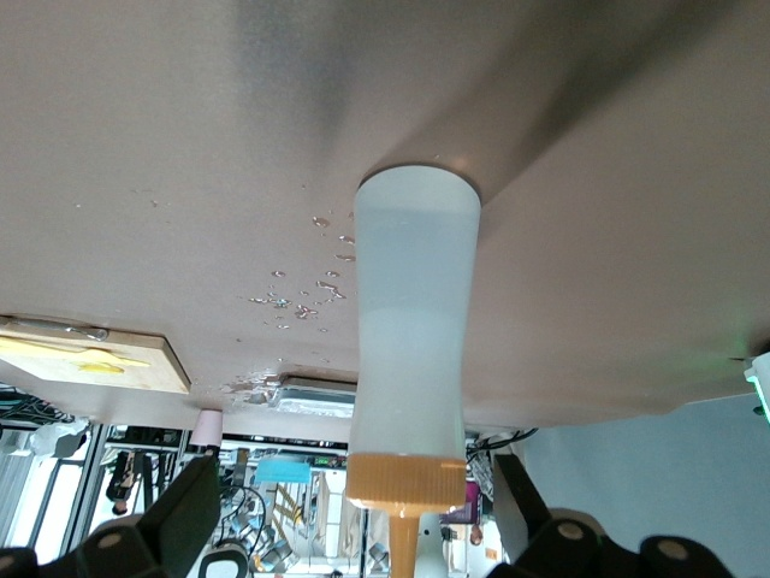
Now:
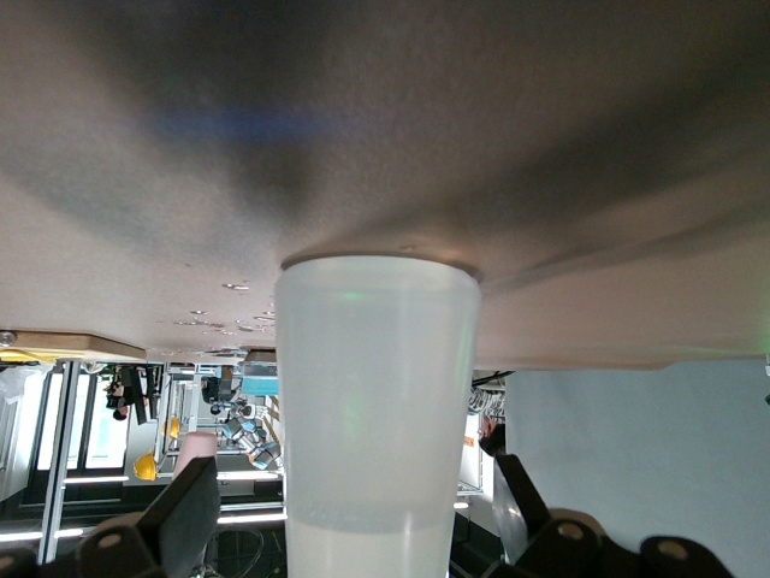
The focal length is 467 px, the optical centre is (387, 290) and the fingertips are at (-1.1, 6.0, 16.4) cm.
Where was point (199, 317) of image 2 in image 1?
[273, 284]
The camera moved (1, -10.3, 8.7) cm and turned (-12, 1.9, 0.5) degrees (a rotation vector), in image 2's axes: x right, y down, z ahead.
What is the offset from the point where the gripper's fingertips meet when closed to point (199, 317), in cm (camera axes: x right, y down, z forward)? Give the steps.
Match in image 1: (273, 284)
Lens distortion: small
Corrected for the turn = (273, 284) rotated by (12, -1.9, -0.5) degrees = (253, 185)
Parallax in y = 185 - 317 = -132 px
Pixels from centre = 185 - 290 = -105 px
Depth = (focal length * move down - pixels from centre * move ahead) / parallax = (467 * (-10.3) - (-105) * 8.7) / (-132) = (-4810.1 - (-913.5)) / (-132) = -3896.6 / (-132) = 29.5 cm
Right of the camera = (x - centre x) * depth / focal length = (199 - 387) * 29.5 / 467 = -11.9 cm
Down from the camera = (y - centre y) * depth / focal length = (317 - 290) * 29.5 / 467 = 1.7 cm
Offset = (right, down, depth) - fingertips = (-11.9, 1.7, 29.5) - (-1.1, 6.0, 16.4) = (-10.8, -4.3, 13.1) cm
Would the fingertips close on that exact spot? no
